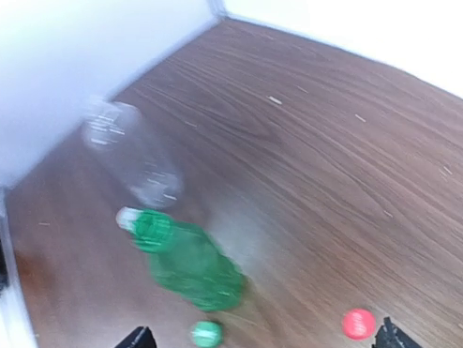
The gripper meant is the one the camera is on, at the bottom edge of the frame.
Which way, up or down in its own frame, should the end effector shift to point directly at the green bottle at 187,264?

down

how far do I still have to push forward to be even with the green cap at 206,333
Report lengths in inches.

5.7

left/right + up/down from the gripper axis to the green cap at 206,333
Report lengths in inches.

left: 2.2 and down: 7.0

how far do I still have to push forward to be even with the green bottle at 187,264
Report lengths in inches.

4.9

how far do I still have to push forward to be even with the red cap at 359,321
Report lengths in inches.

5.1

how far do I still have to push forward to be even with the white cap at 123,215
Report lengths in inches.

11.1

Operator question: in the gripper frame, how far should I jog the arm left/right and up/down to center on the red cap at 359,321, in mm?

right: 91 and down: 144

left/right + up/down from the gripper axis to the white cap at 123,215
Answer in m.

left: 0.187 and down: 0.121

